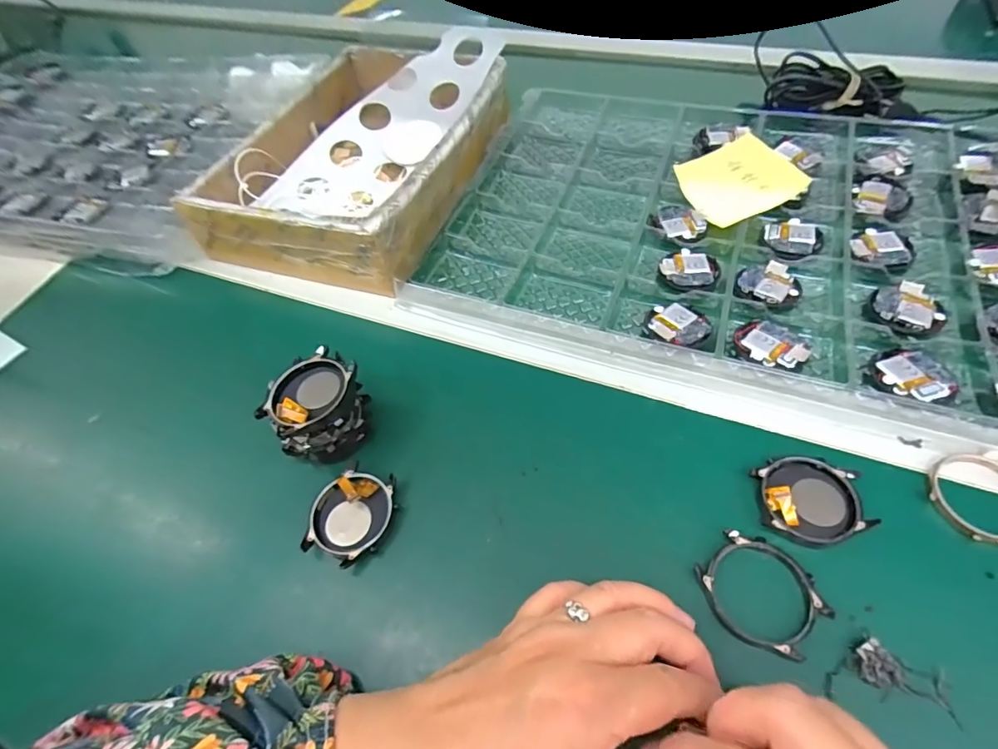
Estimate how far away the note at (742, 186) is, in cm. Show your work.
Opposite edges: (689, 202), (789, 159)
Physical size ≈ 8.7 cm
Size in pixels = √((789 − 689)² + (202 − 159)²) = 109 px
Focal length ≈ 500 px
Depth = focal length × physical size ÷ size in pixels = 500 × 8.7 ÷ 109 = 39.9 cm
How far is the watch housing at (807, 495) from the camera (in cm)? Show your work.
Opposite edges: (761, 520), (880, 520)
Physical size ≈ 6.0 cm
Size in pixels = 880 − 761 = 119 px
Depth = focal length × physical size ÷ size in pixels = 500 × 6.0 ÷ 119 = 25.2 cm
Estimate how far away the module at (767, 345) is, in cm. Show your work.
Opposite edges: (734, 332), (810, 356)
Physical size ≈ 5.1 cm
Size in pixels = √((810 − 734)² + (356 − 332)²) = 80 px
Depth = focal length × physical size ÷ size in pixels = 500 × 5.1 ÷ 80 = 31.9 cm
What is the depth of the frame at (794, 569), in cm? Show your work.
Opposite edges: (723, 533), (833, 616)
Physical size ≈ 6.4 cm
Size in pixels = √((833 − 723)² + (616 − 533)²) = 138 px
Depth = focal length × physical size ÷ size in pixels = 500 × 6.4 ÷ 138 = 23.2 cm
